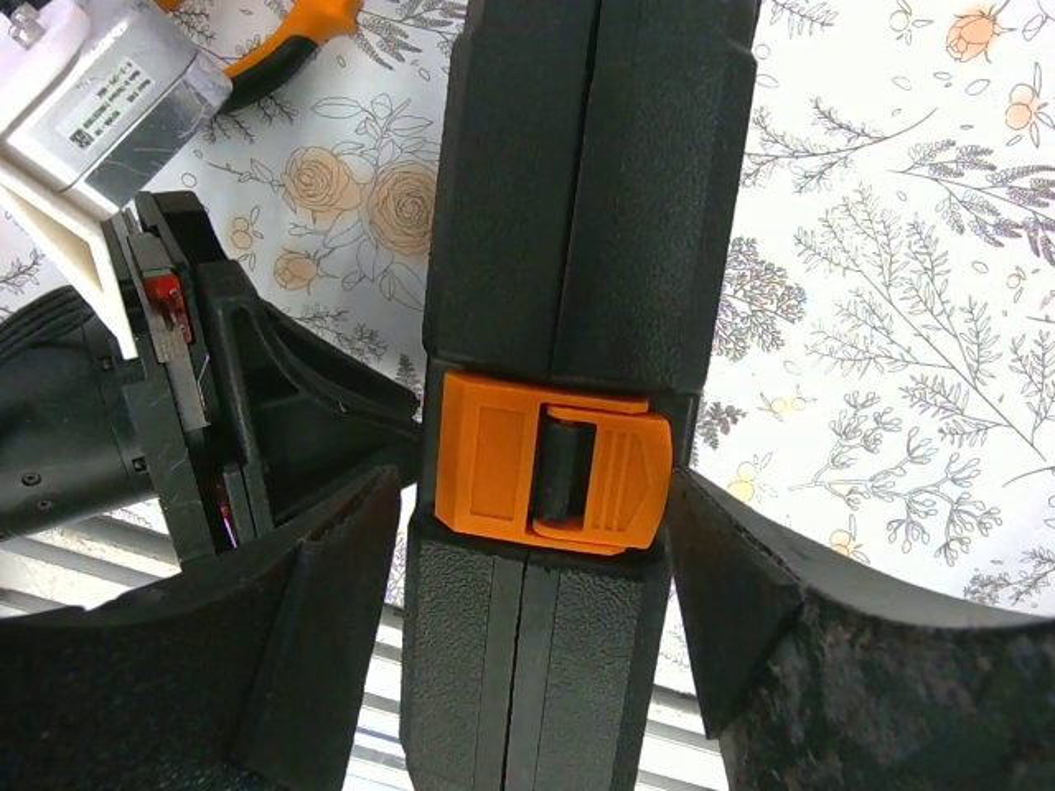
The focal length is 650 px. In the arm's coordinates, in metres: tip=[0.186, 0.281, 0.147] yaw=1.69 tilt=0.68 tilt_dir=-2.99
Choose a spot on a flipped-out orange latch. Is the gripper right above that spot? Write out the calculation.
Flipped-out orange latch: at (492, 416)
Going straight down, the gripper lands at: (530, 483)
Gap right in the image ≈ -0.008 m
Gap up in the image ≈ 0.016 m
Image right, in the arm's axes = (cos(yaw), sin(yaw)) = (cos(1.69), sin(1.69)) = (-0.119, 0.993)
Image up, in the arm's axes = (-sin(yaw), cos(yaw)) = (-0.993, -0.119)
Move = gap right × image right + gap up × image up = -0.008 × (-0.119, 0.993) + 0.016 × (-0.993, -0.119) = (-0.015, -0.010) m
Target = tip + move = (0.186, 0.281) + (-0.015, -0.010) = (0.171, 0.271) m
Length of the move = √((-0.015)² + (-0.010)²) = 0.018 m
Lined up (within 0.02 m)? 0.018 < 0.02, so yes
